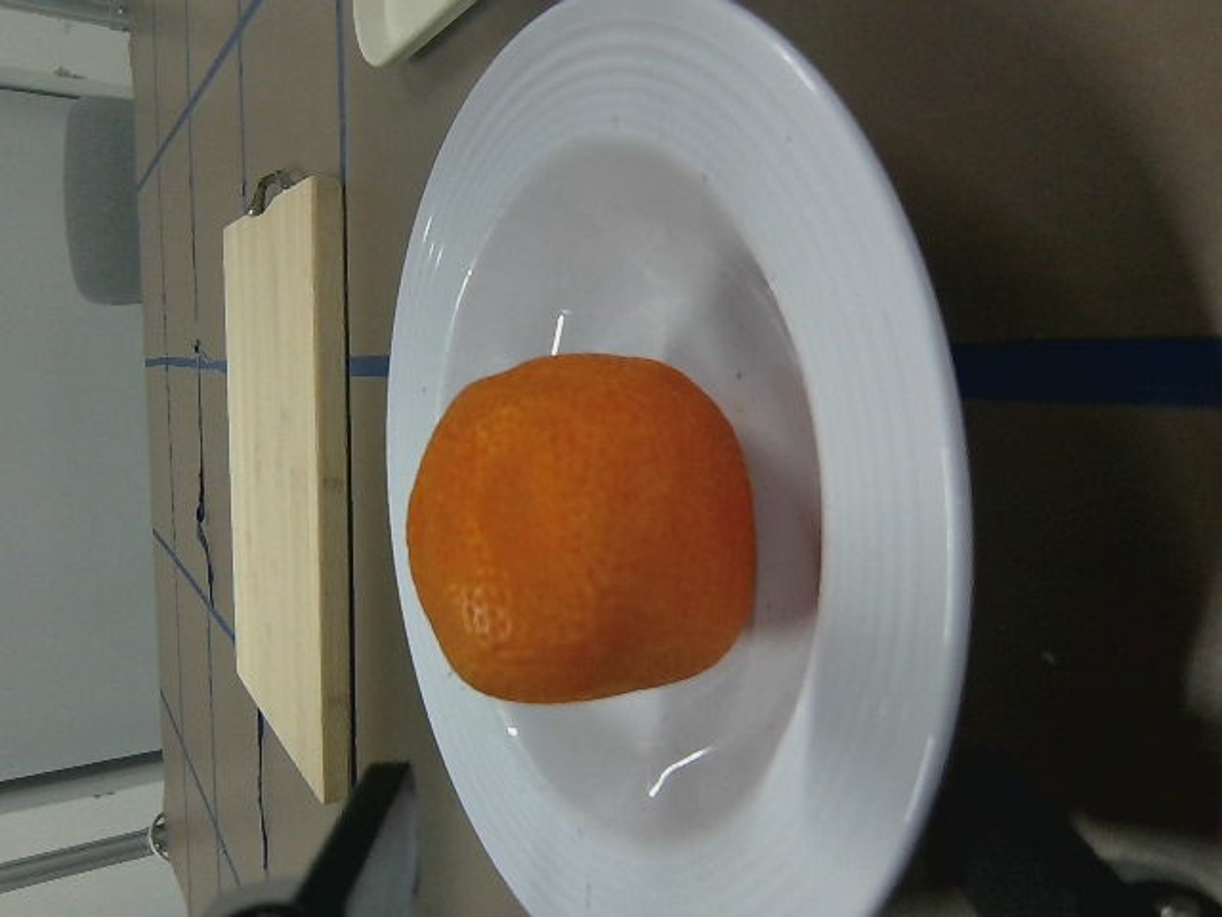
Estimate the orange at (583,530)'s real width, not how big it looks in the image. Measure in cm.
about 6.9cm
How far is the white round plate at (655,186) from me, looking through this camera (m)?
about 0.190m
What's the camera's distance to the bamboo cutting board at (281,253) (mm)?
about 493mm
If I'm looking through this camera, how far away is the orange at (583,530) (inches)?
about 6.1in
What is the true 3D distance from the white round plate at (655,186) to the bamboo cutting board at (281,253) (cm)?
about 36.3cm
